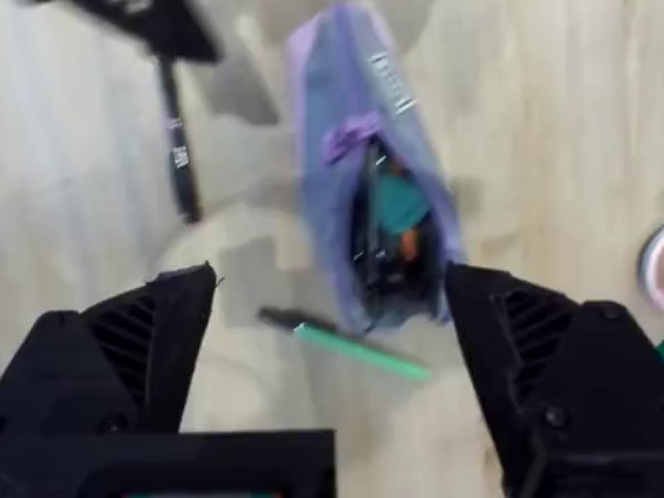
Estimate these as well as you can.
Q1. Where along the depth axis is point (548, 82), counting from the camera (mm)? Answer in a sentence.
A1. The depth is 378 mm.

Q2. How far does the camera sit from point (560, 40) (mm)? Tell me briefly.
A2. 373 mm.

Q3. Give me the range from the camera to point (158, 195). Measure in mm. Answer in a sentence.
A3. It's 382 mm away.

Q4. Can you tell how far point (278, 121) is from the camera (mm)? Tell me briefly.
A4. Looks like 376 mm.

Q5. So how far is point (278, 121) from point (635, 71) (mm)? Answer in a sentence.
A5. I get 270 mm.

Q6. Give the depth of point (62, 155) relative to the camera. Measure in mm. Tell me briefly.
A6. Estimated at 374 mm.

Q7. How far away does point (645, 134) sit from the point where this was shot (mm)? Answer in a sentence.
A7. It's 389 mm away.

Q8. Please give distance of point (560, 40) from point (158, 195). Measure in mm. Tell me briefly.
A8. Best guess: 322 mm.

